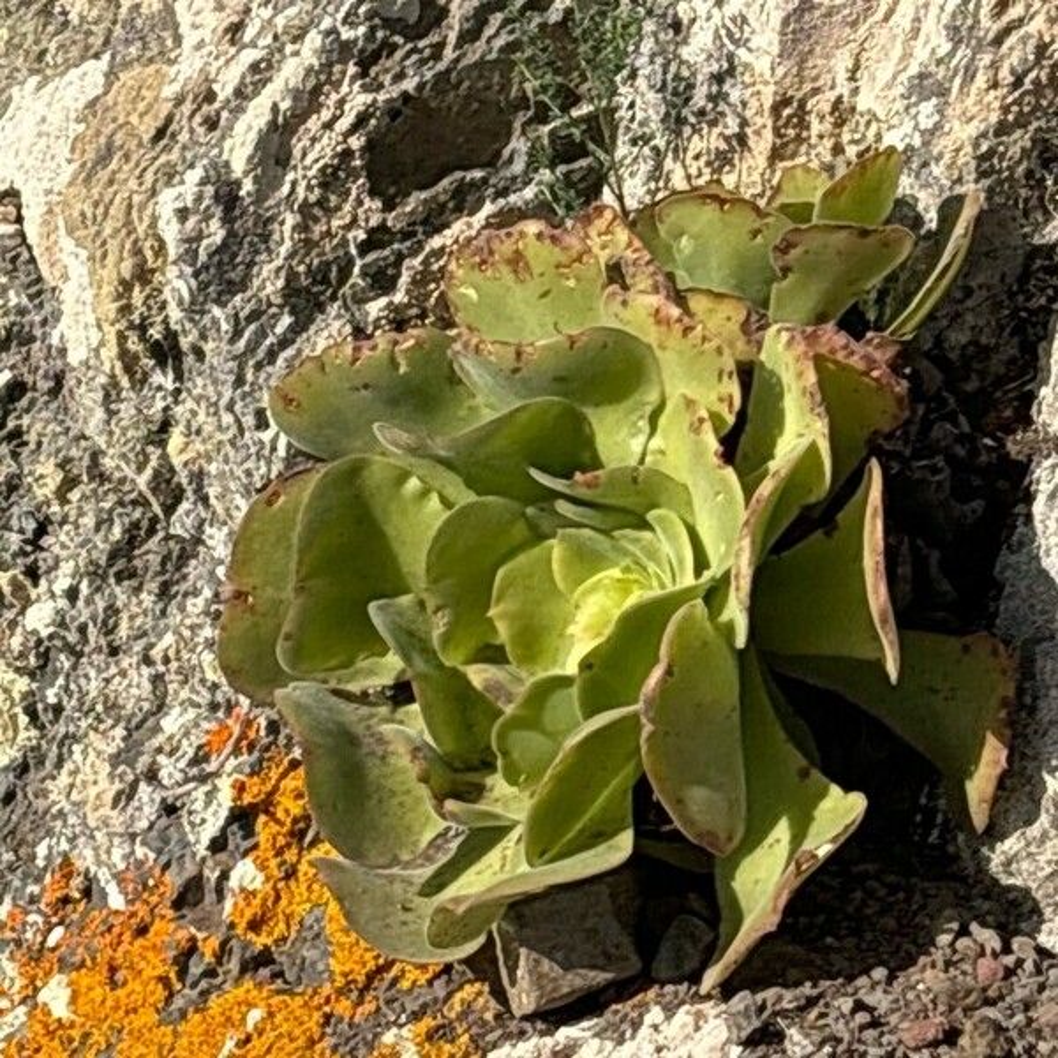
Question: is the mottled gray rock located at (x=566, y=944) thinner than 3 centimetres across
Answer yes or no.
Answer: No

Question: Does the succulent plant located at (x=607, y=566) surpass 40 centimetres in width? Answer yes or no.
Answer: No

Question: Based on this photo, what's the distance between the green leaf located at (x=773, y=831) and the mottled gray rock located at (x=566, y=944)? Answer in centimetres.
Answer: About 7.1 centimetres

